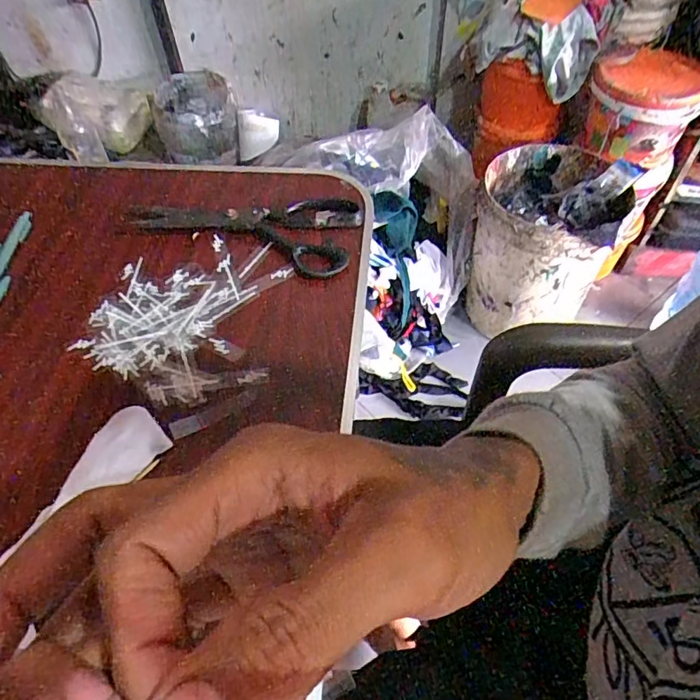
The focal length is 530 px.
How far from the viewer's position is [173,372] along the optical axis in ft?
1.448

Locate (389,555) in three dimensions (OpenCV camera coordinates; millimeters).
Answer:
(9, 47, 121)

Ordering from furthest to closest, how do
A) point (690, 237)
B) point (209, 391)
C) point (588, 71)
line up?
point (690, 237) > point (588, 71) > point (209, 391)

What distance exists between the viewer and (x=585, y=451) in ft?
0.780

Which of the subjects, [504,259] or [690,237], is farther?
[690,237]

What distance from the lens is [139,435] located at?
39.8 cm

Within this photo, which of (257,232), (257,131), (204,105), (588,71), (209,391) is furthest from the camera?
(204,105)

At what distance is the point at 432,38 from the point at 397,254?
0.578 meters

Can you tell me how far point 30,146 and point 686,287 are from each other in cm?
154.0

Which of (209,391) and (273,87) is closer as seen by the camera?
(209,391)

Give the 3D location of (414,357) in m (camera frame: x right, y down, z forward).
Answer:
(0.149, 0.017, 1.221)

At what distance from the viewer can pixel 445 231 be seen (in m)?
1.188

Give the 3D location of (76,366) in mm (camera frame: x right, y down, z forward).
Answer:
(-230, 14, 444)

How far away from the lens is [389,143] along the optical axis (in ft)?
3.630

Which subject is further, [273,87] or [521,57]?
[273,87]

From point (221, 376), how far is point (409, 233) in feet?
2.519

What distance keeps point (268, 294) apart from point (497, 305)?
809mm

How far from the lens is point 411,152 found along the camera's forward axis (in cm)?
103.1

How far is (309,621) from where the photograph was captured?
0.114 m

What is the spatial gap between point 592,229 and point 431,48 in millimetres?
660

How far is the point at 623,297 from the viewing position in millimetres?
1299

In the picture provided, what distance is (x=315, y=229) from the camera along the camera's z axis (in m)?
0.531

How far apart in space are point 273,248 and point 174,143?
114.2 cm
